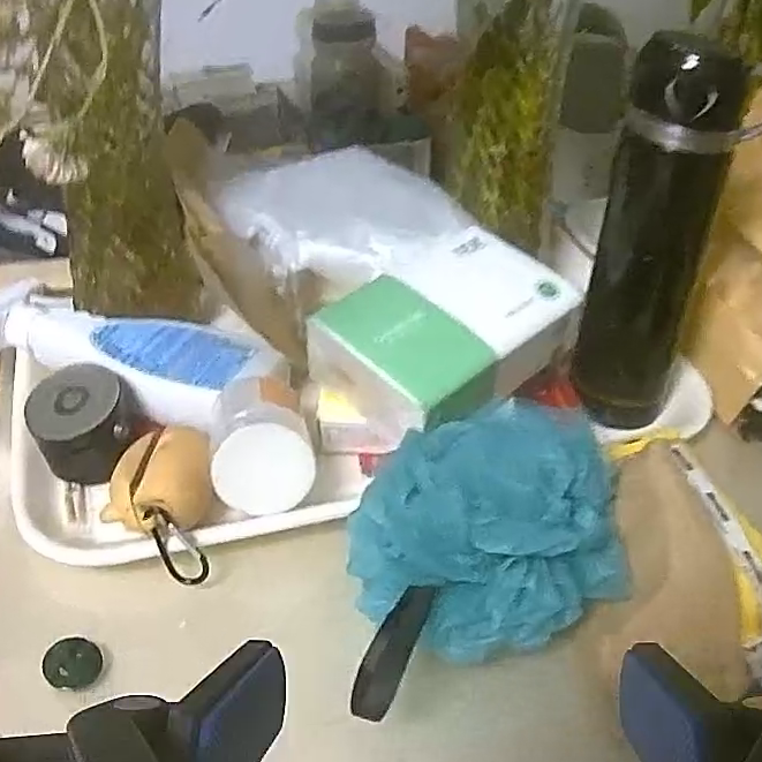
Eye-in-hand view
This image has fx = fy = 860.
Query: Along the camera's left-right direction, which way would the teal bath loofah have to move to get closer to the beige stocking: left or right?
Result: Right.
Query: Which arrow key, right or left, moves a cursor on this image from the teal bath loofah toward the black flask?
Result: Right.
Query: Is the pixel column number of the beige stocking lower than that of the image's centre column?
Result: No.
Query: Which side edge, right or left, could the black flask reach only after the longer sideways trip?
Result: Left.
